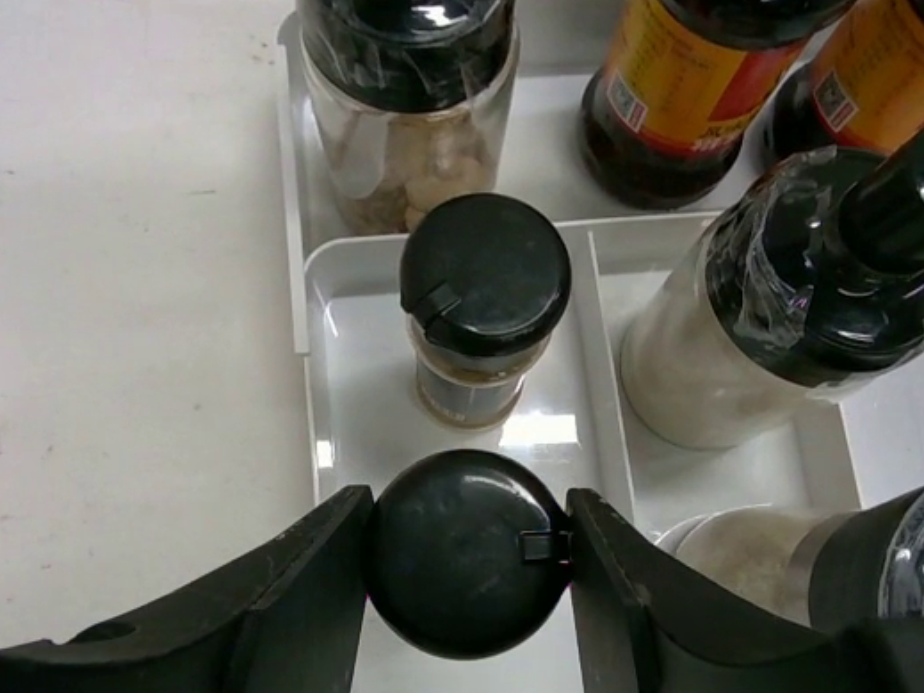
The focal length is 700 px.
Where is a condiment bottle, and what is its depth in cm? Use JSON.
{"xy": [821, 282], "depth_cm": 16.0}
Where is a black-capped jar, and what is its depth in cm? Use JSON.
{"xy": [486, 264], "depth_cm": 16.3}
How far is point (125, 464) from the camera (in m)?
0.25
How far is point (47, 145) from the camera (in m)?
0.28
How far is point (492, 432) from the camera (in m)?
0.26
